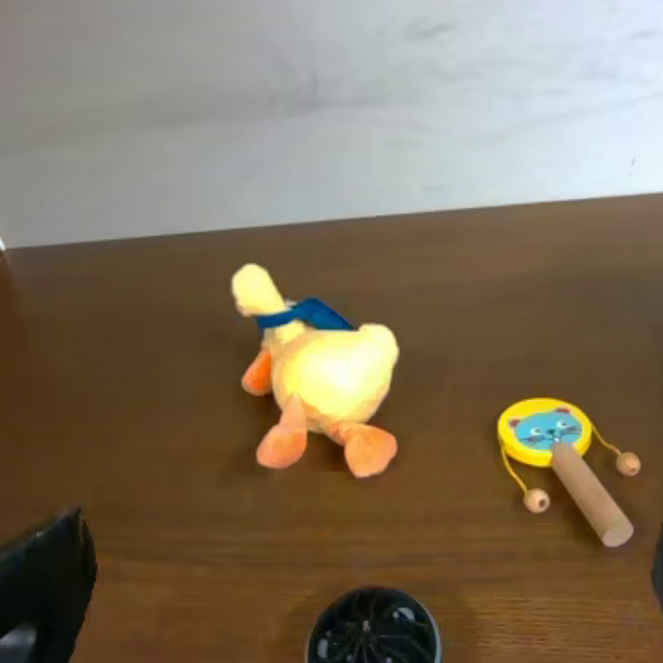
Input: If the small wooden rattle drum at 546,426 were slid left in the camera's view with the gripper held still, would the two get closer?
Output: yes
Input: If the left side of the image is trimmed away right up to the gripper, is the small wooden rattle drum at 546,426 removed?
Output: no
